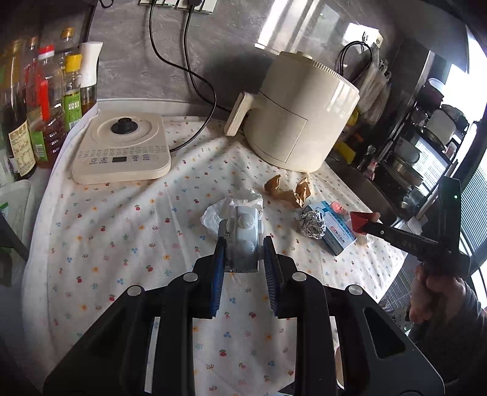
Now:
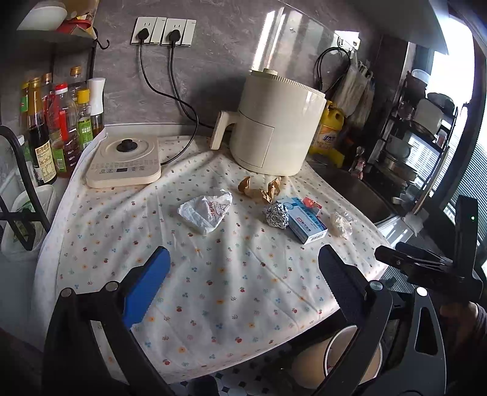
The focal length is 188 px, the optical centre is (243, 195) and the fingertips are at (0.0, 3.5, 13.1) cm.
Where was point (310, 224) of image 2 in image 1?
[343, 234]
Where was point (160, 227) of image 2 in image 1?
[179, 244]
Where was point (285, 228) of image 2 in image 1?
[320, 238]
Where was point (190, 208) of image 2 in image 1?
[215, 215]
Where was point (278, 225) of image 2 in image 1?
[315, 236]
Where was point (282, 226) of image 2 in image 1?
[319, 237]
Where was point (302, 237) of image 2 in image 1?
[336, 249]
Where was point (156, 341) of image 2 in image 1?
[203, 393]
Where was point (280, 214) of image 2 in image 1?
[318, 225]
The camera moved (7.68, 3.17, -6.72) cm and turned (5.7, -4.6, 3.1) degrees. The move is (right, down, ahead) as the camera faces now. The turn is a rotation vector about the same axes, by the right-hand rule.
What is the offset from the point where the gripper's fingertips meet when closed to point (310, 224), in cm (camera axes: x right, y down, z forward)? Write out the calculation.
Same point in image 1: (343, 234)
Lens distortion: too large to triangulate
Depth ≈ 34.0 cm
Right of the camera ≈ 13.0 cm
Down from the camera ≈ 5.6 cm
Offset = (right, down, depth) - fingertips = (13.0, 5.6, 34.0) - (0.0, 3.5, 13.1) = (13.0, 2.1, 20.9) cm
Would closing now pinch that exact spot? no
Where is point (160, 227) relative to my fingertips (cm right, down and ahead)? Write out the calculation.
Same point in image 1: (179, 244)
Lens distortion: small
Corrected for the turn = (179, 244) rotated by (-5.7, 4.6, -3.1) degrees = (197, 266)
Parallax in y = 266 - 227 = 39 px
Pixels from centre = 266 - 195 = 71 px
Depth = (focal length · move down - pixels from centre · move ahead) / parallax = (188 · 3.17 - 71 · (-6.72)) / 39 = (595.96 - (-477.12)) / 39 = 1073.08 / 39 = 27.5 cm
Right of the camera ≈ -13.1 cm
Down from the camera ≈ 5.2 cm
Offset = (right, down, depth) - fingertips = (-13.1, 5.2, 27.5) - (0.0, 3.5, 13.1) = (-13.1, 1.7, 14.4) cm
Would closing now pinch that exact spot? no
